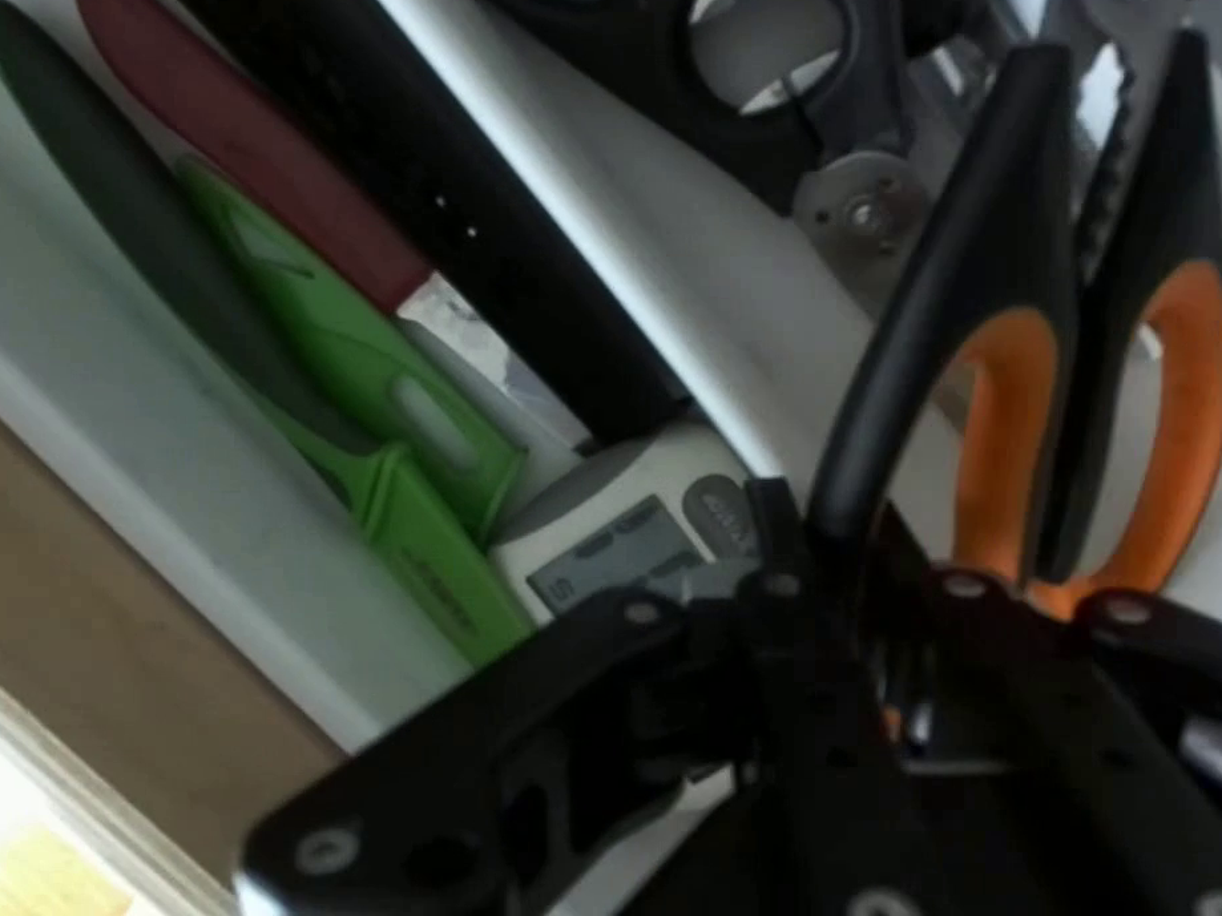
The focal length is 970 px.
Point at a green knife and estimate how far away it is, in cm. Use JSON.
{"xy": [378, 379], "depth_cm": 20.4}
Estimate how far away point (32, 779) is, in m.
0.140
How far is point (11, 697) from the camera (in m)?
0.138
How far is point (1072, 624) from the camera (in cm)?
12.0
